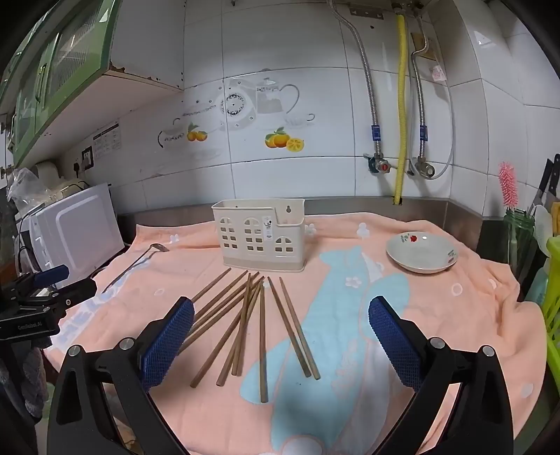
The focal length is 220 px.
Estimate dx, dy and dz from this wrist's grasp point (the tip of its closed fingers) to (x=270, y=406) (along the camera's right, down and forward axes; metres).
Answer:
(-0.012, 0.157, 0.063)

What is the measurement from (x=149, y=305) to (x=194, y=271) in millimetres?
142

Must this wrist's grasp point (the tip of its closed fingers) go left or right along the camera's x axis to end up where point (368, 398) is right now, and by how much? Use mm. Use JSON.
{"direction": "right", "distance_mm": 103}

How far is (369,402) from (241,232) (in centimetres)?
38.0

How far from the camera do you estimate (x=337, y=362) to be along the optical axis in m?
0.241

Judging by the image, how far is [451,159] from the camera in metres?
0.454

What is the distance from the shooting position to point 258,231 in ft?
1.413

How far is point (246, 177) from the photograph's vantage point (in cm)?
56.5

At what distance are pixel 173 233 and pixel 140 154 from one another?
29.3cm

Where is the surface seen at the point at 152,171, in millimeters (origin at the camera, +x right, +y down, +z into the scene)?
(-406, -212, 578)

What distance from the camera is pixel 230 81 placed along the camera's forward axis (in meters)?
0.453

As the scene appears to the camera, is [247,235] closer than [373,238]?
Yes

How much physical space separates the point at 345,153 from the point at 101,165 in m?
0.855

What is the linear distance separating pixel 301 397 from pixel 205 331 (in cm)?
18.5

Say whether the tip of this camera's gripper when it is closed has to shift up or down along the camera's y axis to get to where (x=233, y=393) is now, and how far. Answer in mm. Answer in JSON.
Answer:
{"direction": "down", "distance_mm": 153}

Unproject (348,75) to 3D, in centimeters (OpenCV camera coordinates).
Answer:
(17.7, -41.8, 41.7)

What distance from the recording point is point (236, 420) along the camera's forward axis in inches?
6.82

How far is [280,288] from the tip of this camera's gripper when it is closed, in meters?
0.282

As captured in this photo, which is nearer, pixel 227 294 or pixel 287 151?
pixel 227 294

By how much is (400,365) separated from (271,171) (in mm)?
539

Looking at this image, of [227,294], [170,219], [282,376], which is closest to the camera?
[282,376]

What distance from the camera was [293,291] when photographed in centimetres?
39.7

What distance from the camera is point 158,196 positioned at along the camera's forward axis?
61.2cm

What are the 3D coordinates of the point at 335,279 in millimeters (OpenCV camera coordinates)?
(111, 83, 415)

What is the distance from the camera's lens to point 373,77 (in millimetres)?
406

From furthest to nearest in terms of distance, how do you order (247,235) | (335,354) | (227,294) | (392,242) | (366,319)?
(392,242) → (247,235) → (227,294) → (366,319) → (335,354)

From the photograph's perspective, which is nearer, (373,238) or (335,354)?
(335,354)
